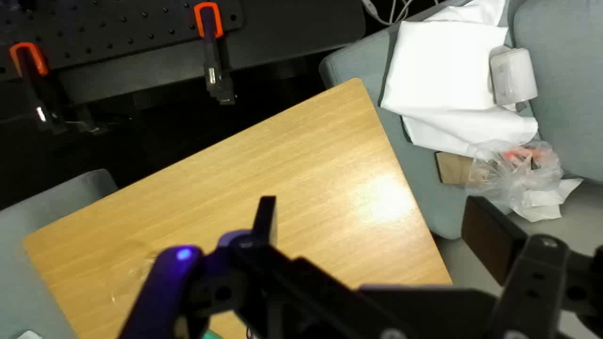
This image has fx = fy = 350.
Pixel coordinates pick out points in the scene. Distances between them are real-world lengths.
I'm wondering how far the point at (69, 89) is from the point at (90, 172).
Just about 16.6 in.
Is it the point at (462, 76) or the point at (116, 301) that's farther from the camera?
The point at (462, 76) is farther.
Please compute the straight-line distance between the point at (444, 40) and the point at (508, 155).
approx 13.2 in
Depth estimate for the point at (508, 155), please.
Roughly 34.8 in from the viewpoint.
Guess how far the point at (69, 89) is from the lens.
Looks like 21.9 in.
